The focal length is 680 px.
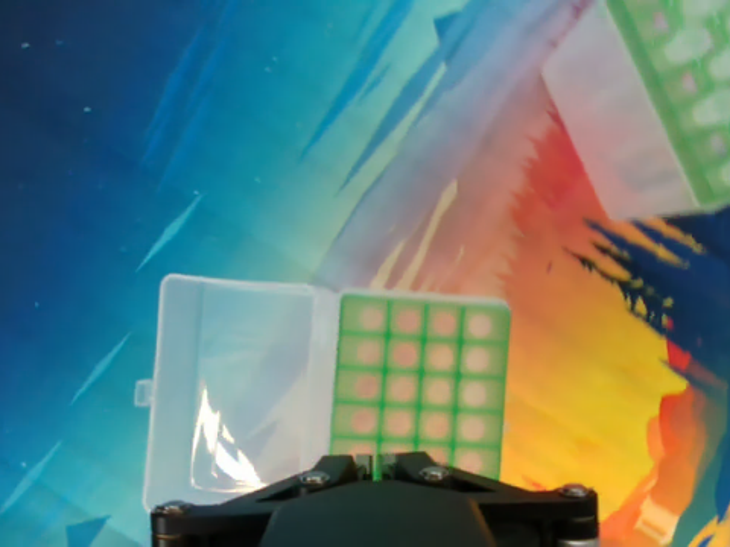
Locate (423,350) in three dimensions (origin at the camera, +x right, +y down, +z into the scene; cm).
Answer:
(2.8, 3.7, 33.1)

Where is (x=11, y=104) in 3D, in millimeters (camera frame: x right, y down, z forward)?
(-232, -111, 461)

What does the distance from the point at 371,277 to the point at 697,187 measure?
209 mm

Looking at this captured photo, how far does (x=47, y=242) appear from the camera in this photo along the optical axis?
46.0 cm

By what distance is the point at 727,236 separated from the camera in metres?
0.47

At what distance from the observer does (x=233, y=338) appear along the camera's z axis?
1.515 feet

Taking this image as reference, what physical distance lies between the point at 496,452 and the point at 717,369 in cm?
23.0

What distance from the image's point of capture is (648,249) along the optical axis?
47.1 cm

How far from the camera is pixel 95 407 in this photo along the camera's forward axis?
45.9cm

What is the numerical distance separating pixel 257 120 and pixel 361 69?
7.8 cm

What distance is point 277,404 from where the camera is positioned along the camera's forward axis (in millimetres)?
461

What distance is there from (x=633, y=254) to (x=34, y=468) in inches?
16.79

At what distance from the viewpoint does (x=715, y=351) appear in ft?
1.55

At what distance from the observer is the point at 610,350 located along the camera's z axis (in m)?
0.47

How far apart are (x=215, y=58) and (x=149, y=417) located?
243 millimetres

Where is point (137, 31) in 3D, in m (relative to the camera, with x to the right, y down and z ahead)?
(-0.150, -0.161, 0.463)

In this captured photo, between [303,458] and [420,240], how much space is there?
16.6 centimetres

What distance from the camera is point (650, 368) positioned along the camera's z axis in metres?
0.47
